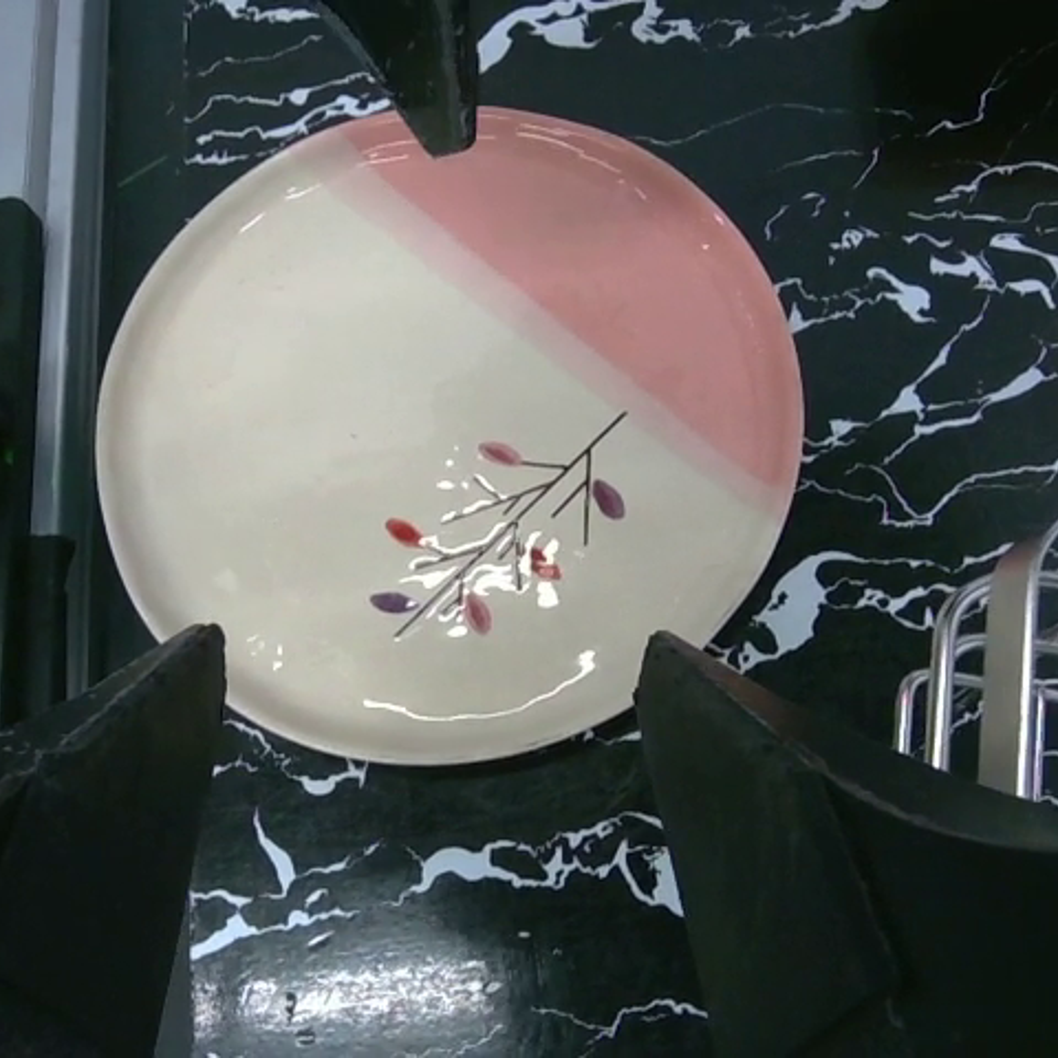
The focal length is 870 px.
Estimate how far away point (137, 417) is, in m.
0.275
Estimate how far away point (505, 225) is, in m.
0.276
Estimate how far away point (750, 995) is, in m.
0.096
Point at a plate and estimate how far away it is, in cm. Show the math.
Position in the image: (450, 430)
Edges: (98, 436), (801, 436)
Size in pixels = 801 - 98 = 703 px
Actual size ≈ 21.1 cm
Depth = focal length · actual size / size in pixels = 870 · 21.1 / 703 = 26.1 cm
